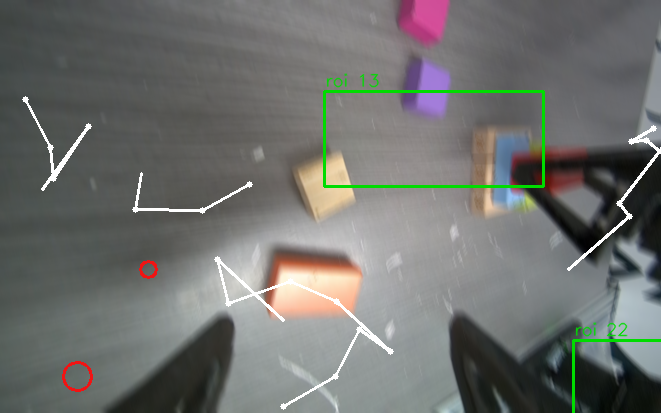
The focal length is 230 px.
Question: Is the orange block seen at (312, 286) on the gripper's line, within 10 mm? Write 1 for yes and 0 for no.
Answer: 0

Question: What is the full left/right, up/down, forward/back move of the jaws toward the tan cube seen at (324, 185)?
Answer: Left 7 mm, then up 31 mm, then forward 68 mm

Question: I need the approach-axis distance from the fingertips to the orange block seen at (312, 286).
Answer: 47 mm

